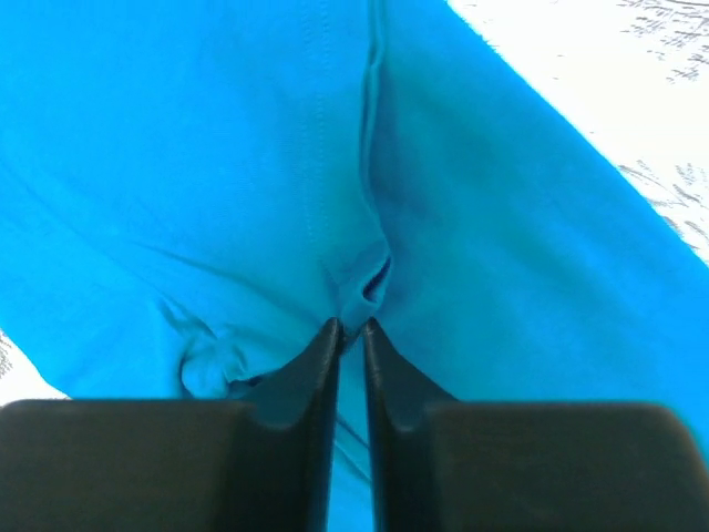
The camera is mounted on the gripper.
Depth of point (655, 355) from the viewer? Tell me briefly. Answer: Estimated at 0.15 meters.
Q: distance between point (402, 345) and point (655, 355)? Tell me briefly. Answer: Approximately 0.09 meters.
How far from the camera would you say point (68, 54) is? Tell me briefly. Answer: Point (68, 54) sits about 0.16 meters away.
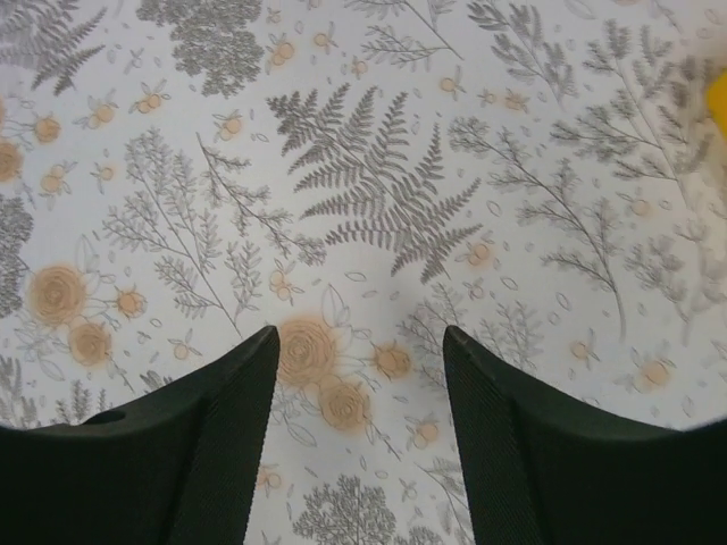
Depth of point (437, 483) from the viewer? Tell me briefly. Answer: Estimated at 0.26 meters.
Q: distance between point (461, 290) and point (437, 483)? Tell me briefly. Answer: Approximately 0.11 meters.
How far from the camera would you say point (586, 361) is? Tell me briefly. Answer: Point (586, 361) sits about 0.25 meters away.
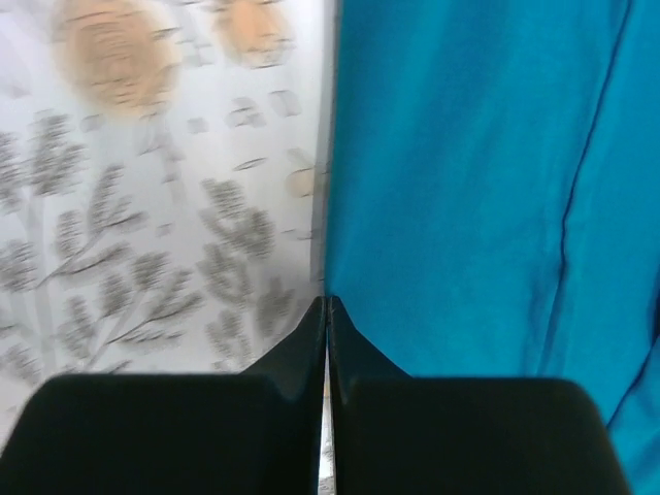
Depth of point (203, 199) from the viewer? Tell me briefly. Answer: Estimated at 0.13 meters.
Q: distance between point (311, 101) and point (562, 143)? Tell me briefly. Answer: Approximately 0.09 meters.
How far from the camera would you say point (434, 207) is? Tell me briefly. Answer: Point (434, 207) sits about 0.14 meters away.
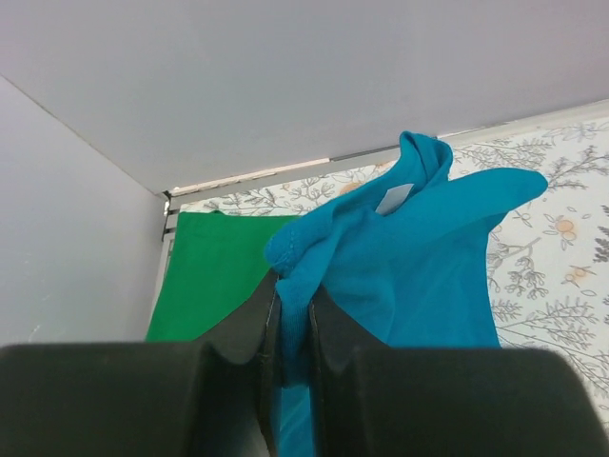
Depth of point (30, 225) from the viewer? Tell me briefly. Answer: Estimated at 0.35 meters.
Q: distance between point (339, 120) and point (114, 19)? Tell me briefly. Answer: Approximately 0.23 meters.
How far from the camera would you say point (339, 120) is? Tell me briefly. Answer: Point (339, 120) sits about 0.41 meters away.
